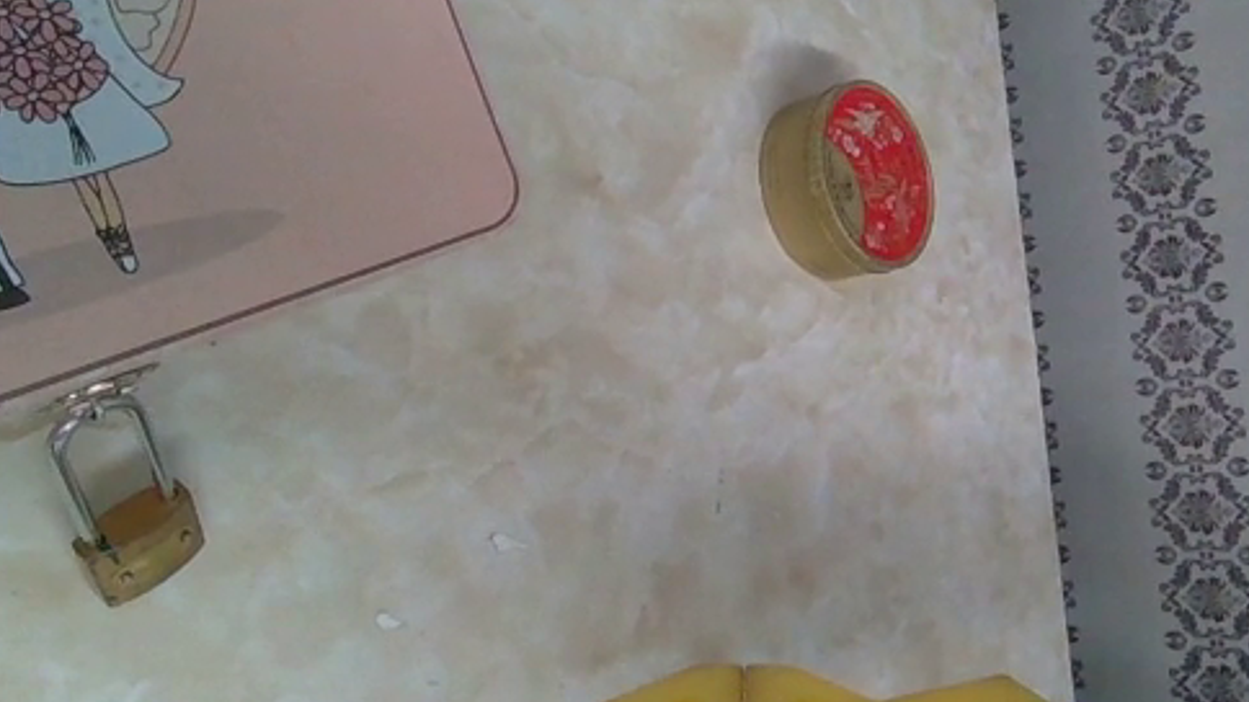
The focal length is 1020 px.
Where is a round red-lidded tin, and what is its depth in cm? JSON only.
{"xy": [845, 163], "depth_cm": 49.9}
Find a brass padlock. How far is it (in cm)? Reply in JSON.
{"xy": [140, 543], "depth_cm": 26.9}
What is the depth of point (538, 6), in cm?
42.1
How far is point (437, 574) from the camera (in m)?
0.357
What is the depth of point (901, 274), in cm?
59.4
